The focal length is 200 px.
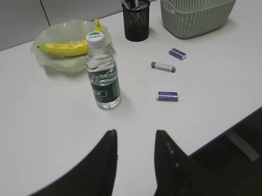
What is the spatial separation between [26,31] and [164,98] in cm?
48.0

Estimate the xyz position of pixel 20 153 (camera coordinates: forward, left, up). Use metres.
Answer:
(0.380, 0.207, -0.119)

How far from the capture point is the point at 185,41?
0.60 metres

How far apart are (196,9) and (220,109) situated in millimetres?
419

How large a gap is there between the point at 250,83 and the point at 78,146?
403 mm

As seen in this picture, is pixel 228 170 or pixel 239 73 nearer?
pixel 239 73

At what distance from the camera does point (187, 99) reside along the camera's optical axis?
447 mm

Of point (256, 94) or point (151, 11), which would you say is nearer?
point (256, 94)

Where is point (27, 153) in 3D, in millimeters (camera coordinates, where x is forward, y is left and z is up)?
(379, 193, -119)

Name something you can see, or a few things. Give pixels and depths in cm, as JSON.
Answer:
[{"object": "bottle", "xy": [103, 77], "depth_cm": 36.3}]

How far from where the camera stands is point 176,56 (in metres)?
0.55

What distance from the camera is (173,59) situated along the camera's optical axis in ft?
1.79

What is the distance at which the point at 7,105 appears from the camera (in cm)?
46.5

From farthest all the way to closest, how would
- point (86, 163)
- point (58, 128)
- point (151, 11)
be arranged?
point (151, 11), point (58, 128), point (86, 163)

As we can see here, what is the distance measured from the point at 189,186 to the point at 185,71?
467 millimetres

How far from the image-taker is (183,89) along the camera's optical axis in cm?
46.8

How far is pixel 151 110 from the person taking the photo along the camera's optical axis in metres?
0.43

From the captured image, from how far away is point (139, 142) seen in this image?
38.2 centimetres
